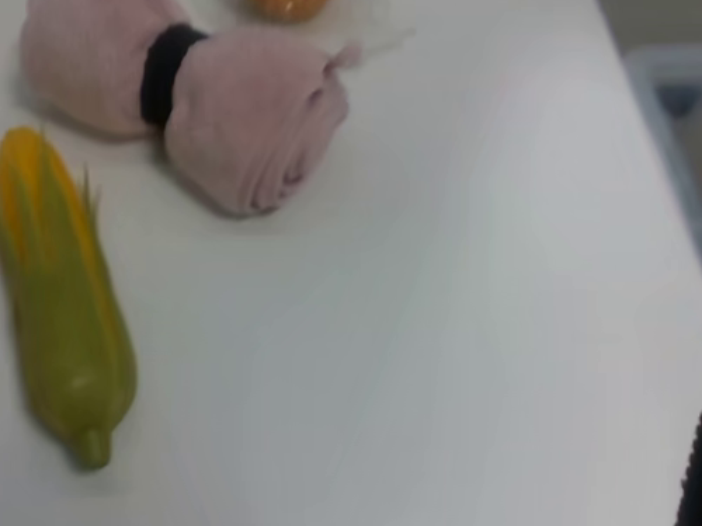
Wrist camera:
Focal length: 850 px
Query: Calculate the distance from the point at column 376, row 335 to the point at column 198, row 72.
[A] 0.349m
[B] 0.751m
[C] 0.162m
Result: C
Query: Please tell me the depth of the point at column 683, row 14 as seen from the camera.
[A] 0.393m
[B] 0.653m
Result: B
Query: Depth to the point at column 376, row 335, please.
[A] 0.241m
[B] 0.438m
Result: B
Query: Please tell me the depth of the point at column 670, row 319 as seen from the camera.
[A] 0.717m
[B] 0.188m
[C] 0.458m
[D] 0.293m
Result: C
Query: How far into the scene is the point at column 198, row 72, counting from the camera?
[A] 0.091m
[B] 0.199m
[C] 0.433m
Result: C
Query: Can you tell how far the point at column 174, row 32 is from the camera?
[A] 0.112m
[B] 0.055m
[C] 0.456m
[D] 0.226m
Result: C
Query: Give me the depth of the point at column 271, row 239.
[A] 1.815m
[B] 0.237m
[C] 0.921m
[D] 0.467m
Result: D
